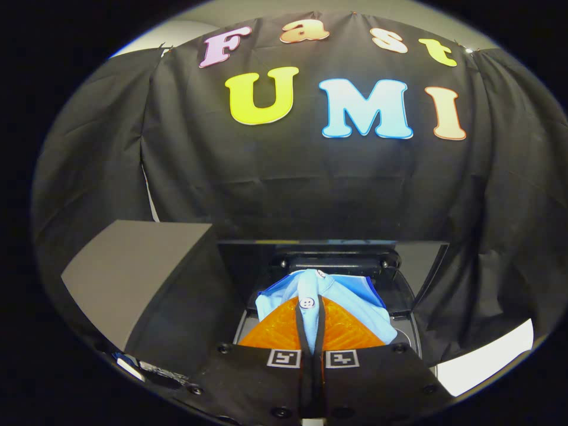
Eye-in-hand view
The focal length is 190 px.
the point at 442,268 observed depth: 73.6 cm
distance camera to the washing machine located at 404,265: 22.1 cm
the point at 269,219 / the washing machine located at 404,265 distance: 64.9 cm
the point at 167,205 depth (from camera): 81.6 cm
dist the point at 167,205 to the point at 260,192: 49.3 cm
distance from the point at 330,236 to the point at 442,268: 70.7 cm
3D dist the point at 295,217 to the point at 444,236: 73.2 cm
